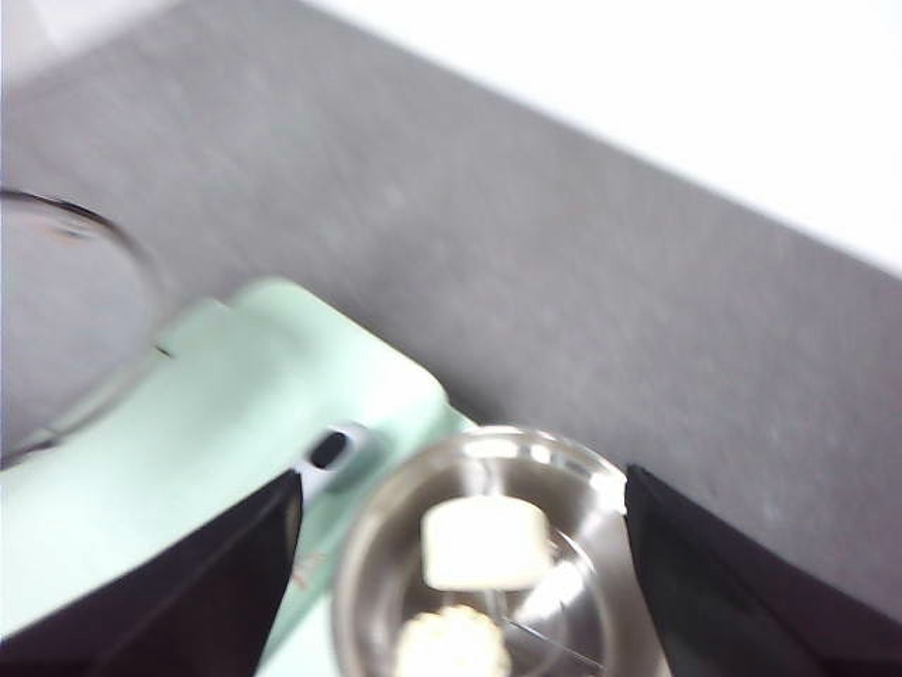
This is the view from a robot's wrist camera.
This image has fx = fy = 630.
Expressed in the hand's own frame, the displacement to the ridged bun located at (453,646) is 5 mm left, 154 mm down and 106 mm forward.
From the end effector fingertips to the steamer it is 187 mm.
Before approaching the smooth bun located at (484,542), the arm must first move 10 mm right and 127 mm down.
